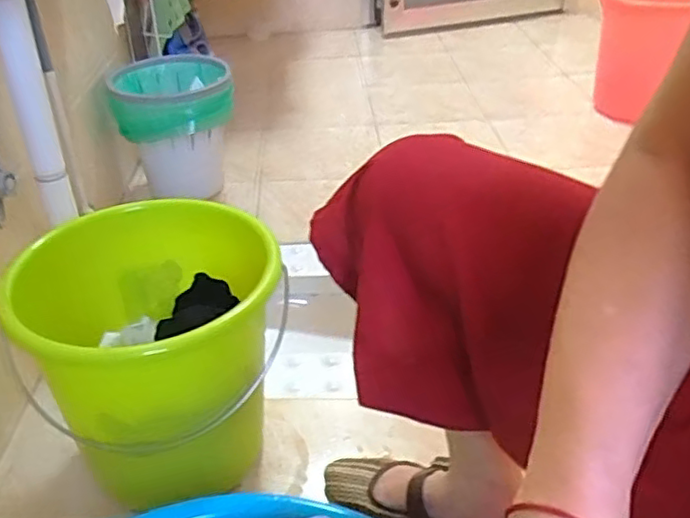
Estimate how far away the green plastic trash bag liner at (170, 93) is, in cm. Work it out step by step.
Edge pixels: (108, 107), (233, 82)
Real span: about 26.3 cm
Span in the image = sqrt((233 - 108)^2 + (107 - 82)^2) = 127 px
Focal length: about 640 px
Distance from the camera = focal length * real span / span in the image = 640 * 26.3 / 127 = 132.5 cm
